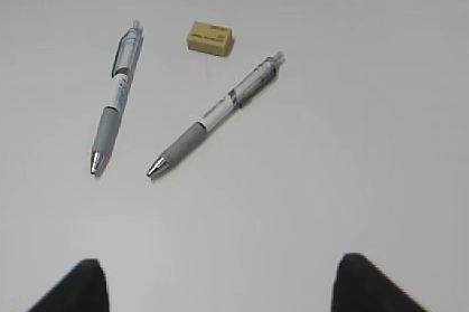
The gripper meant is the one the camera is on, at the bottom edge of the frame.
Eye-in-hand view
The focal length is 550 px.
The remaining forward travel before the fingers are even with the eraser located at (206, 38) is 34.4 cm.
